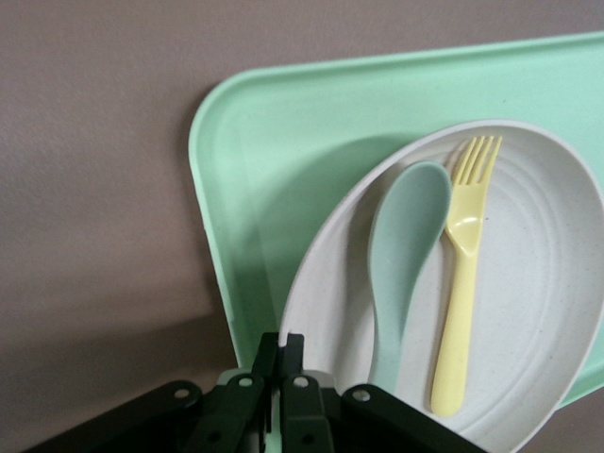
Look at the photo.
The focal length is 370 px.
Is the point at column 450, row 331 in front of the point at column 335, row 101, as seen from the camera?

No

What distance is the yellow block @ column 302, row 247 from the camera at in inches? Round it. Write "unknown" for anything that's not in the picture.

unknown

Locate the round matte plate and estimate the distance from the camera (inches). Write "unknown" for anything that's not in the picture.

column 529, row 320, 9 inches

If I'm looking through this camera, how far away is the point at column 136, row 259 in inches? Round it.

It's about 6 inches away.

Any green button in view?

No

